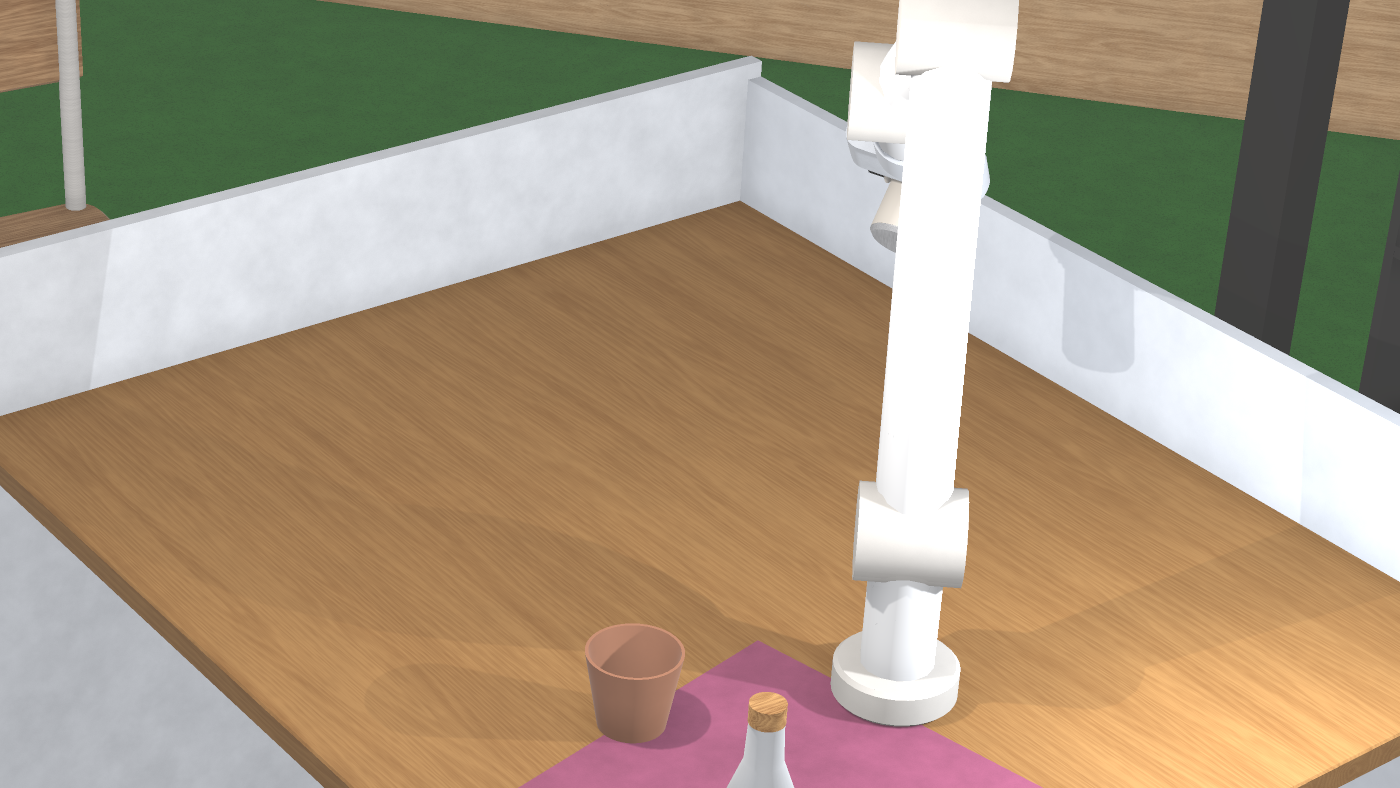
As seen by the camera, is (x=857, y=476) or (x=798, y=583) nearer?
(x=798, y=583)

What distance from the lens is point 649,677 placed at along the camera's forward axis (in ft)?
8.333

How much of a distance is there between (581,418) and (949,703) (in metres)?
0.623

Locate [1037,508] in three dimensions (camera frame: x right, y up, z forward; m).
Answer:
(0.343, -0.116, 2.978)

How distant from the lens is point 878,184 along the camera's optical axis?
3.367 m

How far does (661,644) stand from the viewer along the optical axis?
2608 mm

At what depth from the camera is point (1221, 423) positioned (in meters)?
3.030

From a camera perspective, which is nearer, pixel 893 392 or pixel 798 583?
pixel 893 392

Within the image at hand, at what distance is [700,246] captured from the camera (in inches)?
136.51

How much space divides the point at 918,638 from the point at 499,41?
3.455 meters

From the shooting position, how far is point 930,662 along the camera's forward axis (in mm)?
2639

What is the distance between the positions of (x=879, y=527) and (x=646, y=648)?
24.1cm

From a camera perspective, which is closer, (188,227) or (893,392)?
(893,392)

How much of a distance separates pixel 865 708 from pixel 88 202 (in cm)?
285.9

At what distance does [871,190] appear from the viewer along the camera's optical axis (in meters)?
3.380

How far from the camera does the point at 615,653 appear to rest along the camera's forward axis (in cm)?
261.4

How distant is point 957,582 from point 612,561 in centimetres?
41.5

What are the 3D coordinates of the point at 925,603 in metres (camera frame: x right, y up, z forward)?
(0.200, -0.186, 2.595)

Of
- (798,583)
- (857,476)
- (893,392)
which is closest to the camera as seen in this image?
(893,392)

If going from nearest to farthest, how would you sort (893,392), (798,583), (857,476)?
1. (893,392)
2. (798,583)
3. (857,476)

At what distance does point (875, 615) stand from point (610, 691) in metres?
0.249

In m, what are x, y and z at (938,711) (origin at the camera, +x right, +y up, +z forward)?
(0.214, -0.285, 2.632)

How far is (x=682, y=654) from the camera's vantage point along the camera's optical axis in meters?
2.574
